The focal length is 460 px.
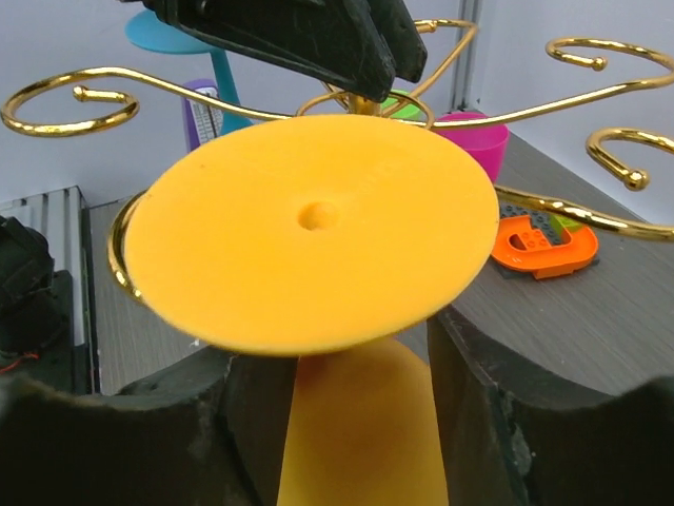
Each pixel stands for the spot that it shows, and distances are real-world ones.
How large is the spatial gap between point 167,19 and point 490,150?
1.205 feet

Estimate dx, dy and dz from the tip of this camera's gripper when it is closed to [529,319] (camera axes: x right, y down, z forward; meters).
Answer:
(0.209, 0.058, 0.348)

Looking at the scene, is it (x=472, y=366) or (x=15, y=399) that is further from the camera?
(x=472, y=366)

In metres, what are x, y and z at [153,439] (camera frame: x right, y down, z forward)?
(-0.020, 0.020, 0.051)

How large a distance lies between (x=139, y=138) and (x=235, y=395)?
2.503 ft

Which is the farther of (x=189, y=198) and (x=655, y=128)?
(x=655, y=128)

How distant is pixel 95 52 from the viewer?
65.7 cm

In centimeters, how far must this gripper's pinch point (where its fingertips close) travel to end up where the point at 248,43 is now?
10.4

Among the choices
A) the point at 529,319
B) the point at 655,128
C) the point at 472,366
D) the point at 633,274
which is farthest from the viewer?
the point at 655,128

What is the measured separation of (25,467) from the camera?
38 millimetres

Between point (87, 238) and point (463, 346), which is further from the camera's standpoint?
point (87, 238)

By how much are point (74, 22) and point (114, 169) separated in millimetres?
220

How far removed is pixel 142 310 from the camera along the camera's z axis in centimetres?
55.4

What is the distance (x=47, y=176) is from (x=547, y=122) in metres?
0.812

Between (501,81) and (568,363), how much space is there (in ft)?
1.873

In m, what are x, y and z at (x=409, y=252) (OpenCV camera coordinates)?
(0.013, 0.000, 0.080)

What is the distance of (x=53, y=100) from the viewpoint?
0.677m

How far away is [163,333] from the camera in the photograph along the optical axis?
524 mm

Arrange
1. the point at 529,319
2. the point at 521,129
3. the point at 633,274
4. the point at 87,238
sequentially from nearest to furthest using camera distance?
the point at 529,319, the point at 633,274, the point at 87,238, the point at 521,129

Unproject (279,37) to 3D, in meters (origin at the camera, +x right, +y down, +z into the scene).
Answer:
(-0.021, -0.079, 0.167)

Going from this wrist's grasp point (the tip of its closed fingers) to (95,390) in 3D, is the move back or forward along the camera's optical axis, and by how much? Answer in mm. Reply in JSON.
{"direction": "forward", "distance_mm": 325}

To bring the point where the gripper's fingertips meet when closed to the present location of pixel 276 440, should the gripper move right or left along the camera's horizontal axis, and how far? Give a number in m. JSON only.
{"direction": "left", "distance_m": 0.023}

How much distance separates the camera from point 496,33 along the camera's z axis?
0.796 m

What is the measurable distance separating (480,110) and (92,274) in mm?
743

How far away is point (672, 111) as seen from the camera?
0.548 meters

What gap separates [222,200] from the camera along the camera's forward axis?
0.095 metres

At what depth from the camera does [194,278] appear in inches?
3.11
